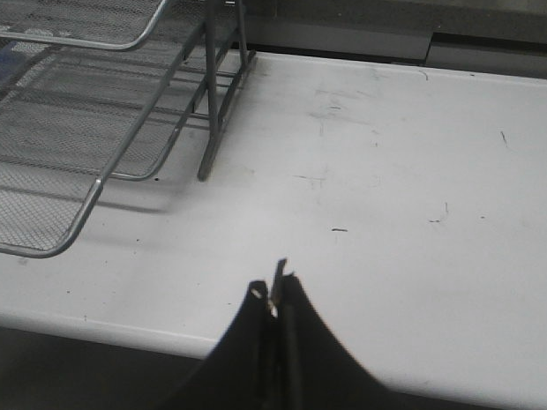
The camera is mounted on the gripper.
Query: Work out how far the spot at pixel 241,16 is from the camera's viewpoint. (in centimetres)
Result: 53.8cm
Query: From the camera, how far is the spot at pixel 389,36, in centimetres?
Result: 62.7cm
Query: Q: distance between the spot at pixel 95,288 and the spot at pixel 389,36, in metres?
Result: 0.516m
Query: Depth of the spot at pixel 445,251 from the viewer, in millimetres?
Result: 412mm
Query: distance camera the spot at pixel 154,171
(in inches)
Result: 15.9in
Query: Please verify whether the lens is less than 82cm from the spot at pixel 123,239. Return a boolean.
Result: true
